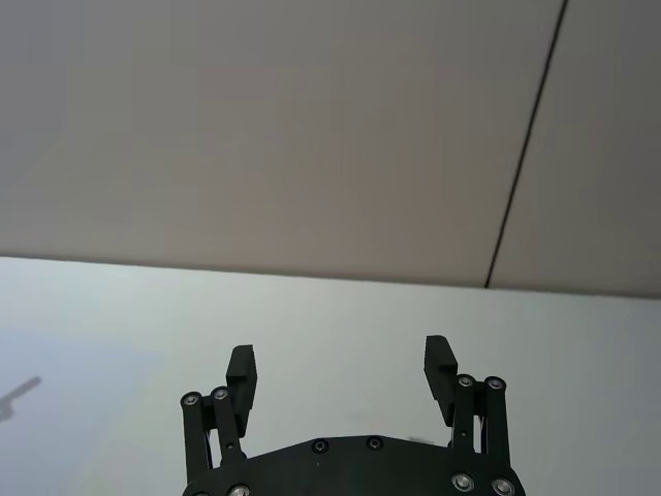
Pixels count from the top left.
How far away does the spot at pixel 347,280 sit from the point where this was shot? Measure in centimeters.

49.5 cm

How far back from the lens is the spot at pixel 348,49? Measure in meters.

0.351 m

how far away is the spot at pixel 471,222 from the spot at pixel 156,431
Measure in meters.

0.359 m

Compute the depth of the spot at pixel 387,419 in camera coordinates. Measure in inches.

13.2 in

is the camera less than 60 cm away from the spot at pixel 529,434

Yes

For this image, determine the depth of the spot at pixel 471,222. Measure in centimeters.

43.9 cm

